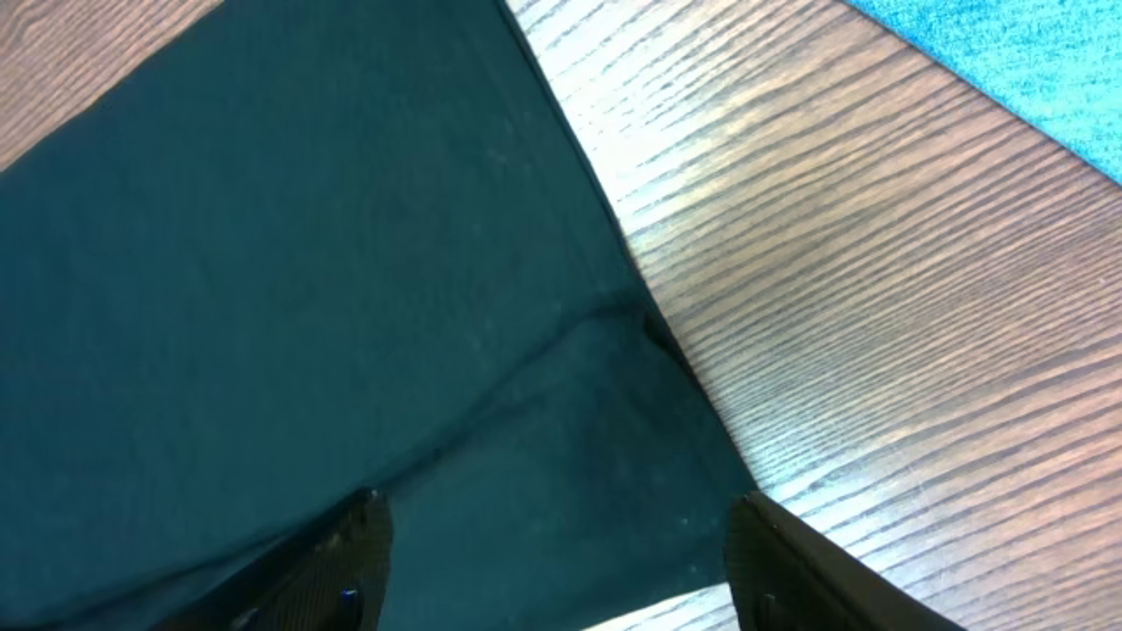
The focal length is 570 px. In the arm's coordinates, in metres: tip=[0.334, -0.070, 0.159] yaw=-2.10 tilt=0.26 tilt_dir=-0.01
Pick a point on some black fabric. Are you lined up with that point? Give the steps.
Black fabric: at (325, 298)
Going straight down, the gripper lands at: (605, 315)
Error right in the picture ≈ -0.136 m
Error up in the picture ≈ 0.004 m
Picture right, in the arm's axes = (cos(yaw), sin(yaw)) = (cos(-2.10), sin(-2.10)) = (-0.505, -0.863)
Picture up, in the arm's axes = (-sin(yaw), cos(yaw)) = (0.863, -0.505)
Move = error right × picture right + error up × picture up = -0.136 × (-0.505, -0.863) + 0.004 × (0.863, -0.505) = (0.072, 0.115) m
New position = tip + move = (0.334, -0.070) + (0.072, 0.115) = (0.406, 0.045) m
Length of the move = √(0.072² + 0.115²) = 0.136 m
Lined up (within 0.02 m)? 0.136 ≥ 0.02, so no
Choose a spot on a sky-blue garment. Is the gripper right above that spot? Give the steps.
Sky-blue garment: at (1035, 49)
Going straight down, the gripper lands at: (605, 315)
Error right in the picture ≈ 0.157 m
Error up in the picture ≈ 0.108 m
Picture right, in the arm's axes = (cos(yaw), sin(yaw)) = (cos(-2.10), sin(-2.10)) = (-0.505, -0.863)
Picture up, in the arm's axes = (-sin(yaw), cos(yaw)) = (0.863, -0.505)
Move = error right × picture right + error up × picture up = 0.157 × (-0.505, -0.863) + 0.108 × (0.863, -0.505) = (0.014, -0.190) m
New position = tip + move = (0.334, -0.070) + (0.014, -0.190) = (0.348, -0.260) m
Length of the move = √(0.014² + (-0.190)²) = 0.191 m
Lined up (within 0.02 m)? 0.191 ≥ 0.02, so no
